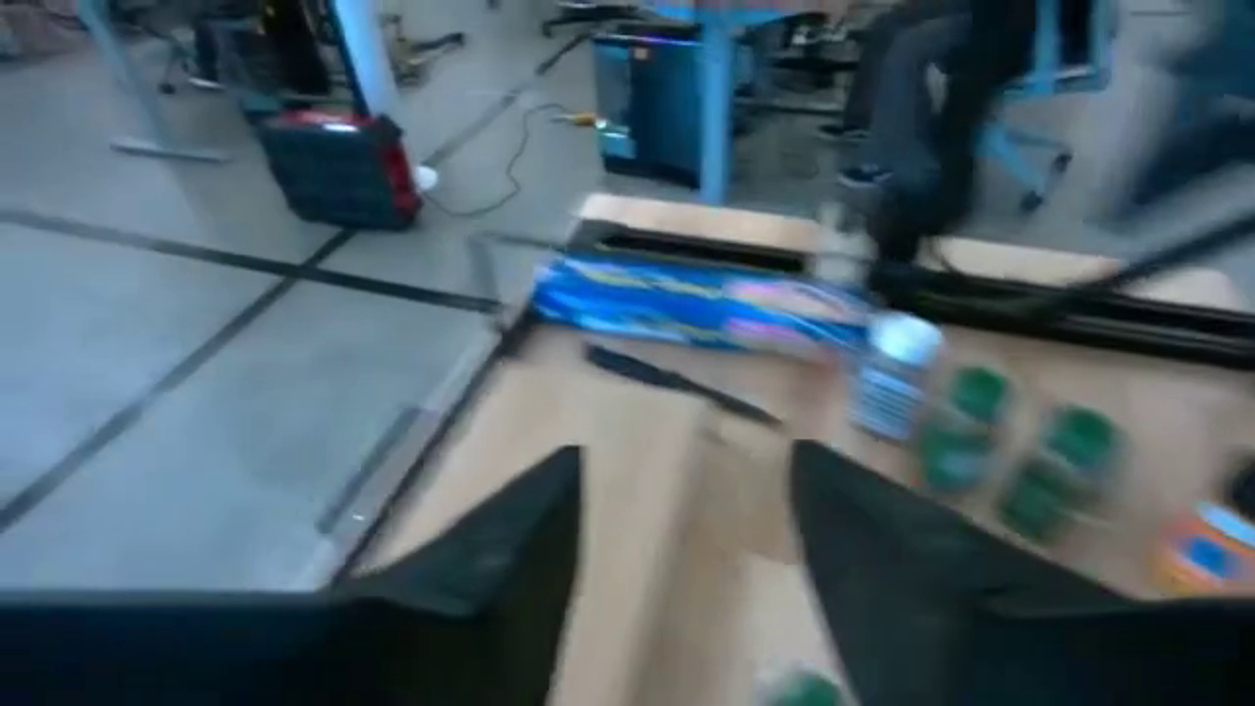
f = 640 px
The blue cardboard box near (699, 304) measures 8.0 cm across.
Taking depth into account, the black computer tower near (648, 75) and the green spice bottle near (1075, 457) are 236.7 cm apart.
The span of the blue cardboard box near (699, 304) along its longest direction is 33.4 cm.
